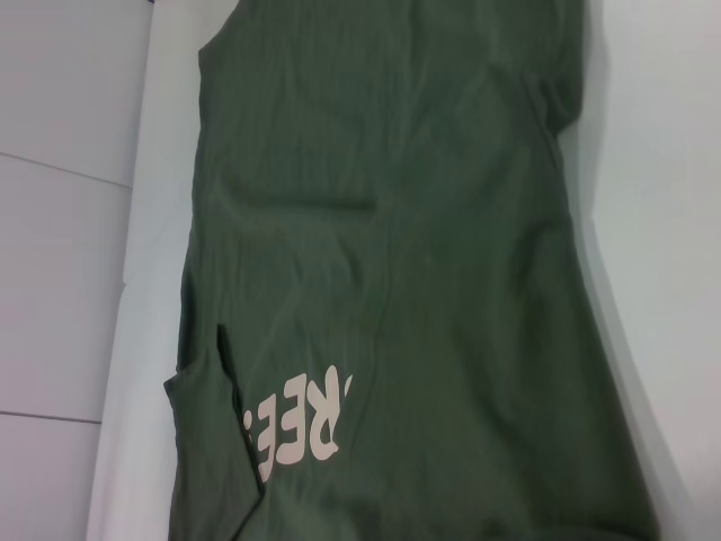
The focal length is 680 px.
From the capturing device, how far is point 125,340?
938mm

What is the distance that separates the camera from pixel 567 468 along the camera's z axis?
23.6 cm

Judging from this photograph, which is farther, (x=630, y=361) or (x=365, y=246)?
(x=365, y=246)

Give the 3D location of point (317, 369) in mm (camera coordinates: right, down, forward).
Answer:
(-30, 57, 410)

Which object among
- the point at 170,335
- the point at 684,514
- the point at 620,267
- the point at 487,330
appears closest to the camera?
the point at 684,514

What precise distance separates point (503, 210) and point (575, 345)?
0.07 meters

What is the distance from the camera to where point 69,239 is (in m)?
1.05

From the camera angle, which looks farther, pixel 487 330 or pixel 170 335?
pixel 170 335

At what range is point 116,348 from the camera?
38.41 inches

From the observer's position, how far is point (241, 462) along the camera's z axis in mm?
474

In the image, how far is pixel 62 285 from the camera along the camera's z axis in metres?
1.02

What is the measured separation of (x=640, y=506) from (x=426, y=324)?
0.12 metres

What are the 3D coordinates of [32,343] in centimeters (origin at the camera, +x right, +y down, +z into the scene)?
(-47.2, 9.8, 97.2)

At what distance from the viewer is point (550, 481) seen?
239mm

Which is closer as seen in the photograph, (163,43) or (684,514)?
(684,514)

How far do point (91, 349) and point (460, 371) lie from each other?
84.9 centimetres

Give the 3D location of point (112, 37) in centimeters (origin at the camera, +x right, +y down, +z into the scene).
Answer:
(-45.0, -41.8, 122.0)

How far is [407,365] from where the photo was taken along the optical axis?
1.060 feet

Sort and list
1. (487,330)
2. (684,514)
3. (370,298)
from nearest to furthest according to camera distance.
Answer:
(684,514) → (487,330) → (370,298)

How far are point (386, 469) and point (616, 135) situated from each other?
0.585 ft

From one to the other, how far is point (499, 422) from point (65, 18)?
1.19m

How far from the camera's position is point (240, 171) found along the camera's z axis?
0.61 meters

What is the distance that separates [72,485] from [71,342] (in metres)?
0.20
